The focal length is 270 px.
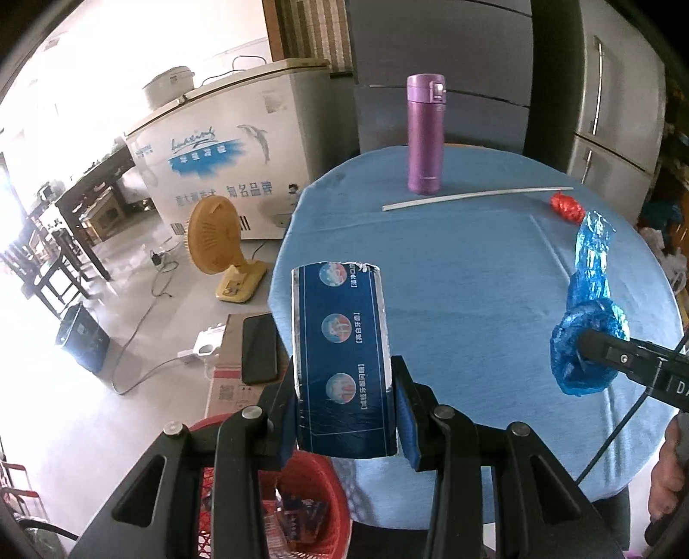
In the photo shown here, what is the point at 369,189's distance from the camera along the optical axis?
0.479m

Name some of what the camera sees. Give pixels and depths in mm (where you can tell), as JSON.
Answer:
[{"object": "red crumpled wrapper", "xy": [567, 207]}, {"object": "phone", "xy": [259, 348], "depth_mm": 472}, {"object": "red mesh basket", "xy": [319, 508]}, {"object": "dark blue toothpaste box", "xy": [342, 357], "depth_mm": 104}, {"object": "long white stick", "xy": [470, 195], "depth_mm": 446}, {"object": "yellow fan", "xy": [220, 245], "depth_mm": 1004}]

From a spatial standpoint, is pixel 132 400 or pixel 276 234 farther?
pixel 276 234

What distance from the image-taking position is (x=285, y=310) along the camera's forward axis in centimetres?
30.3

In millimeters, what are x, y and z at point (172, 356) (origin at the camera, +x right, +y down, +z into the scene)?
(-762, 277, 978)

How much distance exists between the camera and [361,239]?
1.234 ft

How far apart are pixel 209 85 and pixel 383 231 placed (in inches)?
39.94

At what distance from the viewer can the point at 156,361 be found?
964 millimetres

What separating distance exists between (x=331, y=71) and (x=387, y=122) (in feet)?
2.682

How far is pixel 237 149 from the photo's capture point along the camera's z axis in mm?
946

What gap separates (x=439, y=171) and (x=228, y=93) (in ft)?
2.969

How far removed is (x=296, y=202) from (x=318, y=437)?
1.150m

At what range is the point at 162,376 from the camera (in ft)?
3.003

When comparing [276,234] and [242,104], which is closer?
[242,104]

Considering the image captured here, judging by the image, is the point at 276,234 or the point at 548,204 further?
the point at 276,234

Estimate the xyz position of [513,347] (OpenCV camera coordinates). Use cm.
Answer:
(18.3, 5.7, 24.0)

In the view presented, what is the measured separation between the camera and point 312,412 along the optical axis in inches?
3.74

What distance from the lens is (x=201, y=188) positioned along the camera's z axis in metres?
1.120
